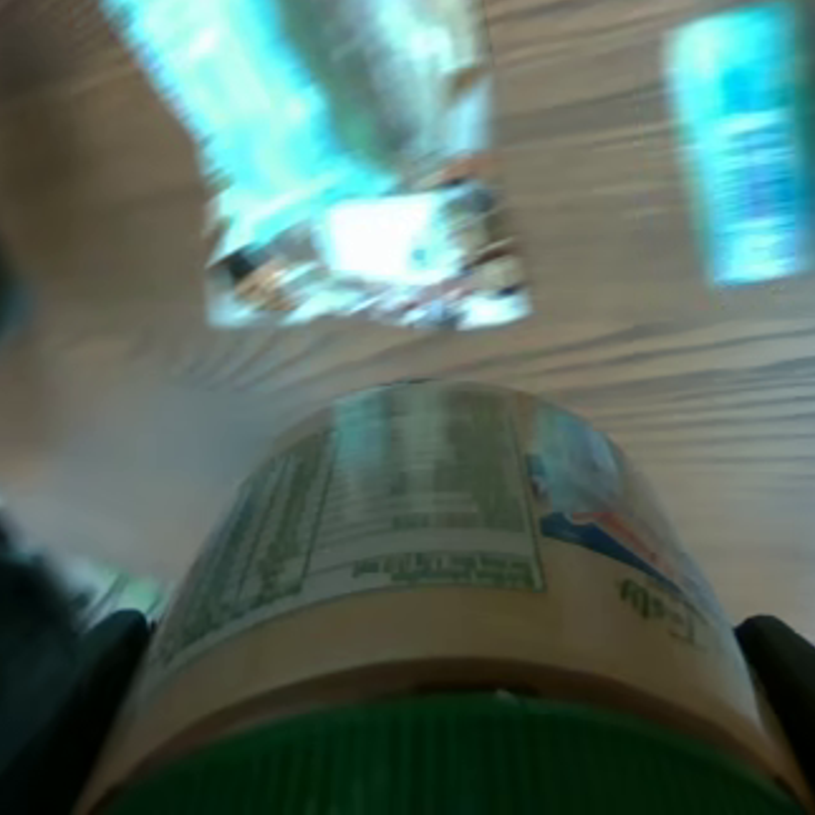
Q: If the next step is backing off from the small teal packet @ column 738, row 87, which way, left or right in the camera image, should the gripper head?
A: Left
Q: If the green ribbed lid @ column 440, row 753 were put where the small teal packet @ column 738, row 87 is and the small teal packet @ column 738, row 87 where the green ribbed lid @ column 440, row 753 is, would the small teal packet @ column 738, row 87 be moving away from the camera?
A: No
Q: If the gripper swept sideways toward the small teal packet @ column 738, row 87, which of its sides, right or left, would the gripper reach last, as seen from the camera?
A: Right
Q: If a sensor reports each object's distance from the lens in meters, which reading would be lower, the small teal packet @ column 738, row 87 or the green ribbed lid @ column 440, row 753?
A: The green ribbed lid
